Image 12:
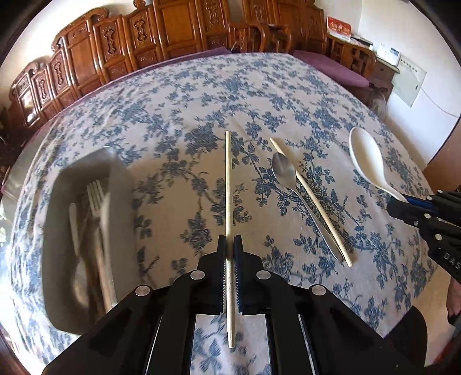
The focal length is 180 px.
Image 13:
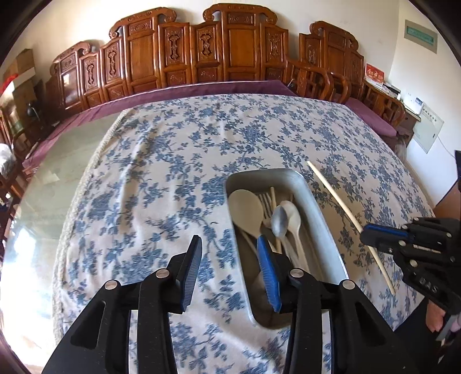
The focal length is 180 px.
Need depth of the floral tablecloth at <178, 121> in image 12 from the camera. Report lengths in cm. Its depth is about 27.4 cm.
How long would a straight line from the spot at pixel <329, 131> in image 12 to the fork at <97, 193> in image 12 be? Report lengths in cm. 37.4 cm
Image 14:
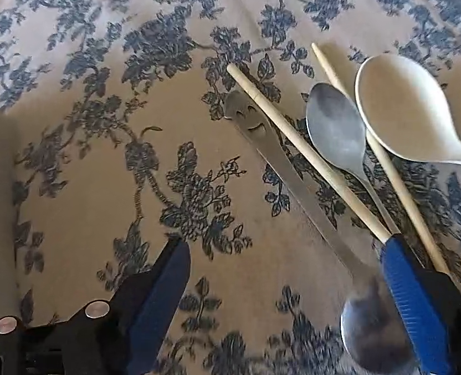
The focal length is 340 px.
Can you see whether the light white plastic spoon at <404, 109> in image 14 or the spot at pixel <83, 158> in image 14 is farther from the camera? The spot at pixel <83, 158> in image 14, by depth.
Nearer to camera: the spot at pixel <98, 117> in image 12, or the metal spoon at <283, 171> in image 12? The metal spoon at <283, 171> in image 12, I think.
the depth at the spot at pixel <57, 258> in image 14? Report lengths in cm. 15.9 cm.
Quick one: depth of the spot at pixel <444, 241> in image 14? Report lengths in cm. Maybe 14.0 cm.
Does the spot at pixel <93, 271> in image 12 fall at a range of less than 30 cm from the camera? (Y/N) Y
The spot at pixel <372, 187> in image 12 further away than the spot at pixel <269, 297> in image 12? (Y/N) Y
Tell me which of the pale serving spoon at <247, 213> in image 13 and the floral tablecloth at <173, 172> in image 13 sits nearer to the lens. It's the pale serving spoon.
